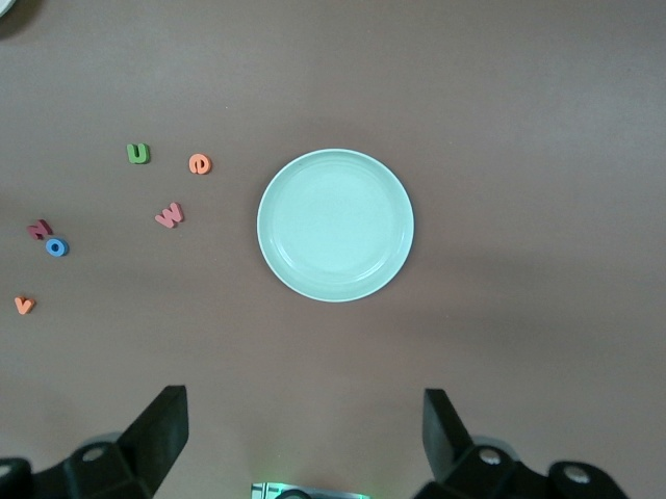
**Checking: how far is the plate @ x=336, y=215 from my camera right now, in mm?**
Around 528 millimeters.

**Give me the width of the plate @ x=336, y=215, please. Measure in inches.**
Around 7.8 inches.

